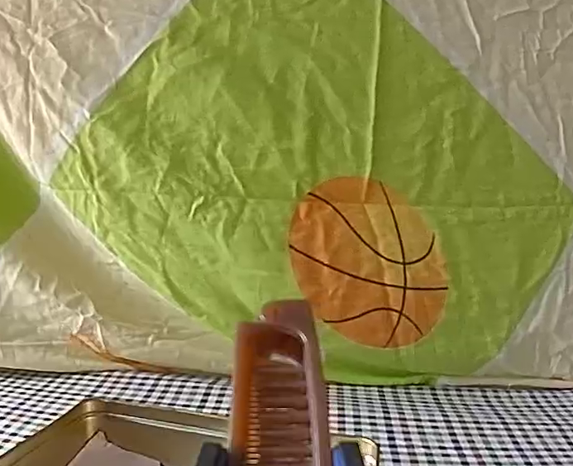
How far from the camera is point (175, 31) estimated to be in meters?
0.439

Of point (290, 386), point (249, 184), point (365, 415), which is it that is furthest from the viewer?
point (249, 184)

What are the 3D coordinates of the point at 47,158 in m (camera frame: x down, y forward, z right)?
(-0.080, 0.452, -0.230)

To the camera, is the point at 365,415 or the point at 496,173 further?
the point at 496,173

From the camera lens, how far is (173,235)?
460 millimetres

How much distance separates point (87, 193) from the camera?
457 millimetres

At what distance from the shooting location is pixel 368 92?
0.450 metres

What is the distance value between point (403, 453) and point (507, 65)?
0.377 m

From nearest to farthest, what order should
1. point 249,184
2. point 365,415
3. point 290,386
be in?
point 290,386 → point 365,415 → point 249,184

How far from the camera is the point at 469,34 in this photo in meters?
0.451

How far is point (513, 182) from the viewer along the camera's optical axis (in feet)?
1.511

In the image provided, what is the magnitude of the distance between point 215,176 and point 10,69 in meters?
0.241

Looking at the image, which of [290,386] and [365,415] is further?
[365,415]

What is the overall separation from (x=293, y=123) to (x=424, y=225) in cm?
15.2

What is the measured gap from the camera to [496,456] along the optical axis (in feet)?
1.141

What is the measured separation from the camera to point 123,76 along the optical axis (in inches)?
17.35

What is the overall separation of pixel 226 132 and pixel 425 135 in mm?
181

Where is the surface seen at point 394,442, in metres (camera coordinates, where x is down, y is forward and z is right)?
(0.166, 0.376, 0.089)

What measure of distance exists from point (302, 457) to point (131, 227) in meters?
0.387

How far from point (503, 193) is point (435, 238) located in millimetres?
85

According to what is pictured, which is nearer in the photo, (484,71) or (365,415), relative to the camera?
(365,415)

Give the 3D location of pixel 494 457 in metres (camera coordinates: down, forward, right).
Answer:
(0.171, 0.347, 0.168)

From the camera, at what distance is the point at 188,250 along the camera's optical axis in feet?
1.518
